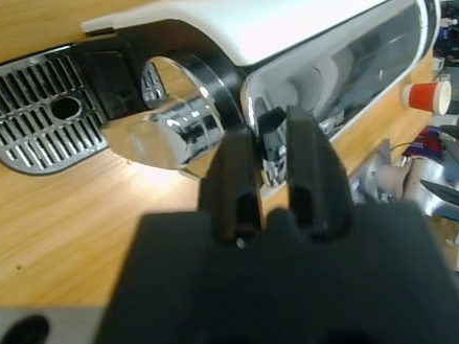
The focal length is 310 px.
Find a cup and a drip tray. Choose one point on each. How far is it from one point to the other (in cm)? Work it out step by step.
Cup: at (432, 96), depth ≈ 73.5 cm
Drip tray: at (35, 111), depth ≈ 22.3 cm
Difference in the image plane ≈ 56.1 cm
Depth difference = 73.5 - 22.3 = 51.2 cm
Straight-line distance = √(difference in the image plane² + depth difference²) = √(56.1² + 51.2²) = 76.0 cm
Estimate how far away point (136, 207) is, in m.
0.320
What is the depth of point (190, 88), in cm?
12.6
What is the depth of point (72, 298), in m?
0.289
